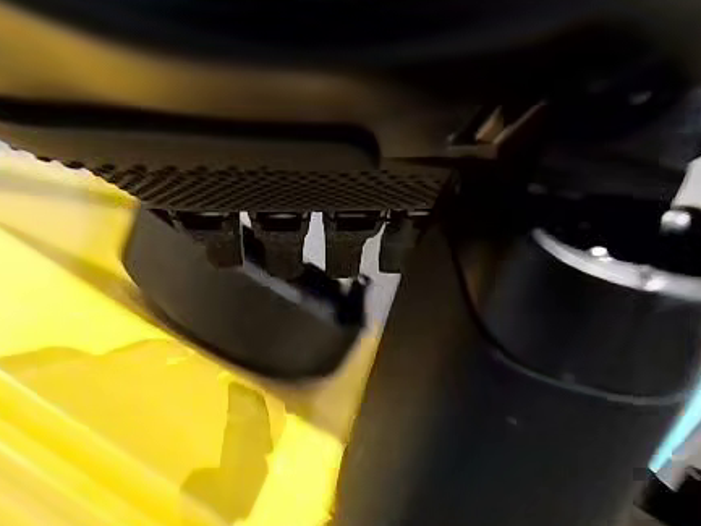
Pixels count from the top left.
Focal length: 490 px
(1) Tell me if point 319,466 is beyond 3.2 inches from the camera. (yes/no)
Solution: Yes.
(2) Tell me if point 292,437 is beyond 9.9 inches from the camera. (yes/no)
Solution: No.
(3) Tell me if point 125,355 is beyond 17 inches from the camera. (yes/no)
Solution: No.
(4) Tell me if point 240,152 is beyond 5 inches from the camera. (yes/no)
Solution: No.
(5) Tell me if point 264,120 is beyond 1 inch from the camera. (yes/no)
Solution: Yes.
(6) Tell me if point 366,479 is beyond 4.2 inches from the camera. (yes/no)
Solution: No.
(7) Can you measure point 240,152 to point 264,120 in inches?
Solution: 0.4 inches.
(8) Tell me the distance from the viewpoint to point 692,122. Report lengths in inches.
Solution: 2.0 inches.
